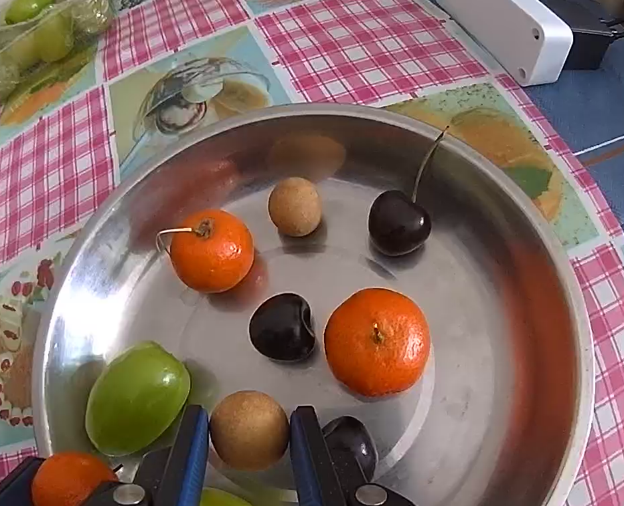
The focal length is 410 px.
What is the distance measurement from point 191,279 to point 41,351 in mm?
79

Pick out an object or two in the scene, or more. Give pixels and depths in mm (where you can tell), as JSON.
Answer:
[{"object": "stemmed cherry", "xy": [399, 224], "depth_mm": 173}, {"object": "dark fruit", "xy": [354, 443]}, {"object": "stem", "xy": [176, 230], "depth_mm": 164}, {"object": "green jujube", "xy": [136, 398], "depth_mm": 142}, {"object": "small brown longan", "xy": [250, 430], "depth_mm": 110}, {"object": "dark cherry", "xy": [282, 327], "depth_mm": 158}]

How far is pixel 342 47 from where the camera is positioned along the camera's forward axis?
25.4 cm

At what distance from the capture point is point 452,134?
0.701 ft

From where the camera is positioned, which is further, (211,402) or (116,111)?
(116,111)

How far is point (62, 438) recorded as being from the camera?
141mm

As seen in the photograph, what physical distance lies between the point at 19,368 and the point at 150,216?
12.1cm

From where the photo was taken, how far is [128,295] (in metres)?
0.19

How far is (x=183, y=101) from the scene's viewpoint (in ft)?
0.82

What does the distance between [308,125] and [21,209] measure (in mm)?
207

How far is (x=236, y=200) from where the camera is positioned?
205mm

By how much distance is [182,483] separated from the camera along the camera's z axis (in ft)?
0.25

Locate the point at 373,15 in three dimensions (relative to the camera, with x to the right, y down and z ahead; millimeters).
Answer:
(52, -177, 268)

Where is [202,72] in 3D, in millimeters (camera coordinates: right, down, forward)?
(-70, -128, 260)

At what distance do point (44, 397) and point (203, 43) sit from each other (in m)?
0.26

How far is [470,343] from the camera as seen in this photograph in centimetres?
16.5

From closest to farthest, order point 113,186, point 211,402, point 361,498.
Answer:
point 361,498 < point 211,402 < point 113,186

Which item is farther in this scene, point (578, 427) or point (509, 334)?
point (509, 334)
